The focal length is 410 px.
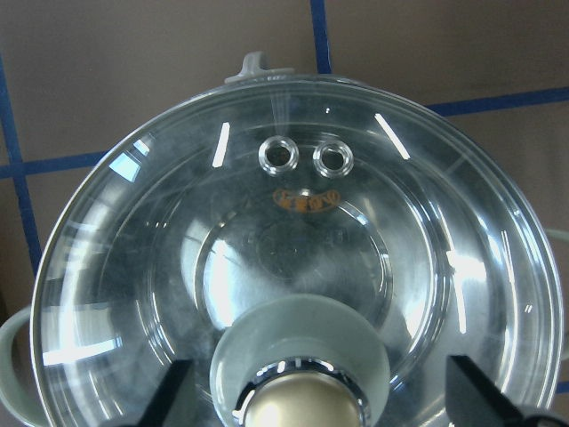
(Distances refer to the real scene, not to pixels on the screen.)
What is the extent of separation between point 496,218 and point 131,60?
0.265 metres

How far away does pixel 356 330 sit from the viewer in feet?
0.526

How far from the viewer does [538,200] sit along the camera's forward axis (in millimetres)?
314

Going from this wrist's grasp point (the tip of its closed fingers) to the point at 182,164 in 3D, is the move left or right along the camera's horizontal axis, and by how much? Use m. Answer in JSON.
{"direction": "left", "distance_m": 0.062}

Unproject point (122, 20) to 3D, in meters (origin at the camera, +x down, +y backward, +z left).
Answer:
(-0.137, -0.296, 0.121)

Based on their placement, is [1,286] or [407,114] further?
[1,286]

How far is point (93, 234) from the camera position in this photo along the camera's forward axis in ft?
0.612

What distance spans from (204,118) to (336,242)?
11.2cm

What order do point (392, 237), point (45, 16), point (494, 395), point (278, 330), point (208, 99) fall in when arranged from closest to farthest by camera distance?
point (494, 395)
point (278, 330)
point (208, 99)
point (392, 237)
point (45, 16)

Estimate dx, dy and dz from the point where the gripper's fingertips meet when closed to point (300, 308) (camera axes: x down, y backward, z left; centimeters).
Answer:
(-2.2, 0.0, 0.7)

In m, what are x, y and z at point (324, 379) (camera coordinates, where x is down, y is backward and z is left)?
(0.056, -0.137, -0.011)

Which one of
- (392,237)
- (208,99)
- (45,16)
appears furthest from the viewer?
(45,16)

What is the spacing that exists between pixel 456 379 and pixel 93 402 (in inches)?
6.47

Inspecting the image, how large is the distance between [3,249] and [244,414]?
28.3 cm

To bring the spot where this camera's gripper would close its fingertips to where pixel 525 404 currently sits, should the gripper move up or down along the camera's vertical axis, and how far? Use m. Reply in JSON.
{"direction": "down", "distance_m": 0.029}

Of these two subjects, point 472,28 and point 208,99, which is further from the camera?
point 472,28

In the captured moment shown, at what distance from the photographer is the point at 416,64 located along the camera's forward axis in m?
0.300

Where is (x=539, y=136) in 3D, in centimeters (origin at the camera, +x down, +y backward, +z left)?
(-5.6, -30.8, -18.7)

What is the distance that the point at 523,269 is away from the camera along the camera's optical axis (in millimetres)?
185

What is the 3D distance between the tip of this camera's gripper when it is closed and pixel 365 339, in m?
0.021

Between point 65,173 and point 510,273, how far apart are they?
30.5cm

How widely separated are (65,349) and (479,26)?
0.330 metres

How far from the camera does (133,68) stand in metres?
0.301

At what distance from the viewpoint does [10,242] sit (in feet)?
1.049

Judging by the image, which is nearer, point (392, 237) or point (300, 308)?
point (300, 308)

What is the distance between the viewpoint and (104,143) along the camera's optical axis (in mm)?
309

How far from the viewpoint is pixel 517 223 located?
7.04 inches
